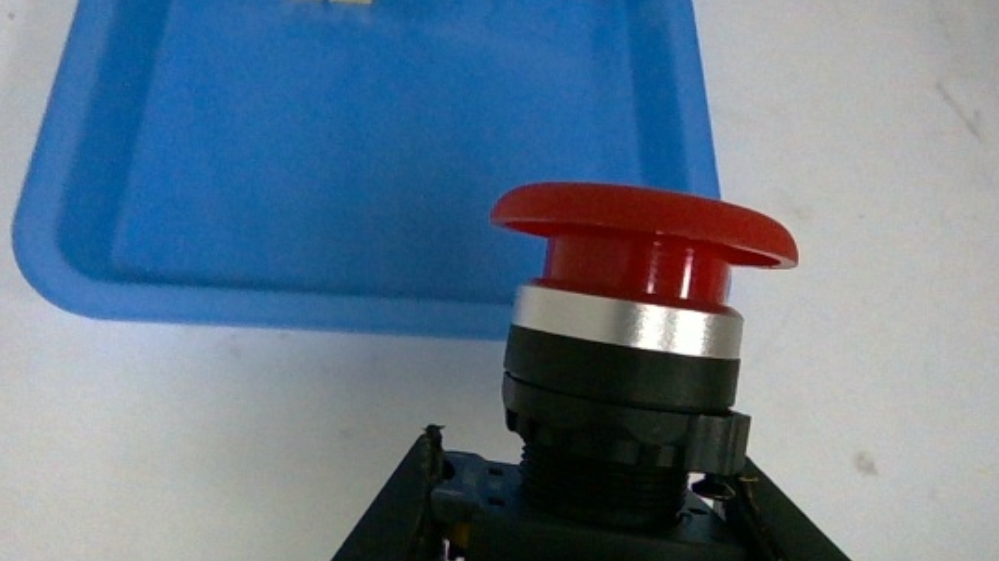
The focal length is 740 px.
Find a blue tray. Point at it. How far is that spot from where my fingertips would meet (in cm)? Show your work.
Where the fingertips would meet: pixel (569, 442), depth: about 10.2 cm
Blue tray: pixel (259, 158), depth: about 30.6 cm
Forward = object depth - fingertip depth = 30.6 - 10.2 = 20.4 cm
Right of the fingertips: about -11.0 cm
Down from the fingertips: about -7.4 cm
Distance = sqrt(forward^2 + right^2 + down^2) = sqrt(20.4^2 + (-11.0)^2 + (-7.4)^2) = 24.3 cm
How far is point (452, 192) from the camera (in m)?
0.32
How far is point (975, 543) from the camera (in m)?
0.30
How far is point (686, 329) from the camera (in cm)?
8.0
